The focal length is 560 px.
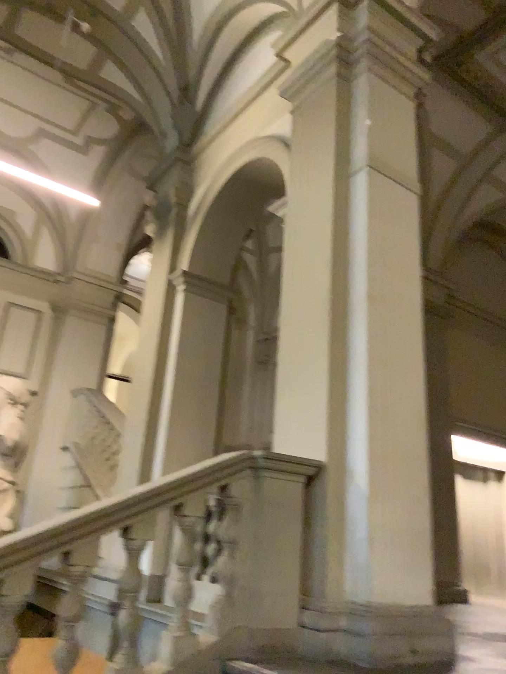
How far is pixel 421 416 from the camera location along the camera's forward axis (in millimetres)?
3689

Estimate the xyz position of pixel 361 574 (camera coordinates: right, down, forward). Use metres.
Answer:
(0.60, 1.33, 3.14)

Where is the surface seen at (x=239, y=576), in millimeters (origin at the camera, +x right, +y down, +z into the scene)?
(-76, 1279, 2982)

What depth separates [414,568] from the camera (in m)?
3.34

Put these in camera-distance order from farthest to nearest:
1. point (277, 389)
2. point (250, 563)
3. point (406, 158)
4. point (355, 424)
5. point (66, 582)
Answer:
1. point (406, 158)
2. point (277, 389)
3. point (355, 424)
4. point (250, 563)
5. point (66, 582)

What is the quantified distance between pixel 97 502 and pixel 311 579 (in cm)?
131

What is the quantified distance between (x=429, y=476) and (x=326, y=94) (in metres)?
2.96

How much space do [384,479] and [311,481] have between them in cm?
46

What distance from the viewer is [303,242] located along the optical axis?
412 cm

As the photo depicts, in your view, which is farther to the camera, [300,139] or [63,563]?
[300,139]

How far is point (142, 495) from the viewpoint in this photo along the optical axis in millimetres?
2756

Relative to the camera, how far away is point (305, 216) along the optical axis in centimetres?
419

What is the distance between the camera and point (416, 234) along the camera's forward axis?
4141 millimetres

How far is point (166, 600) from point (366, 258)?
2.40 metres

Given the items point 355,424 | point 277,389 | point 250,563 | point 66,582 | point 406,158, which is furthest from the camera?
point 406,158

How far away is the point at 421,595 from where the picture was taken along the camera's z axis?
3.32 m

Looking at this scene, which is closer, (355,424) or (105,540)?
(105,540)

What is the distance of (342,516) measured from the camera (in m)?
3.28

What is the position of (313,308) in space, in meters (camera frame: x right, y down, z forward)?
(0.40, -0.18, 3.80)

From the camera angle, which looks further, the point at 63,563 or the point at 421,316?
the point at 421,316

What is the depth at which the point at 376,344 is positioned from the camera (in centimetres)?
366

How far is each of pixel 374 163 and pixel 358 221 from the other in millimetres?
588

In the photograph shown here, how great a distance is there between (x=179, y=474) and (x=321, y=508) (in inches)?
35.7
